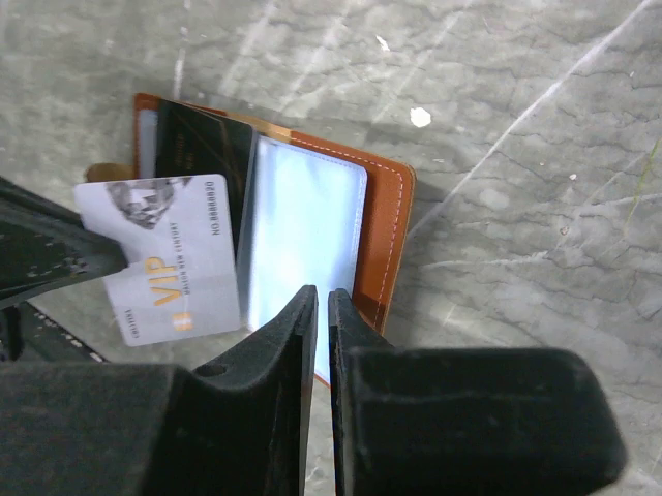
the point at (x=341, y=165) distance to camera	14.5 centimeters
the point at (x=629, y=421) camera depth	14.6 centimeters
far object the point at (x=144, y=154) vs the point at (x=289, y=210)	the point at (x=144, y=154)
the point at (x=517, y=285) depth	15.0 centimeters
the point at (x=643, y=67) z distance from camera	11.7 centimeters
distance camera to the point at (x=115, y=31)	20.0 centimeters
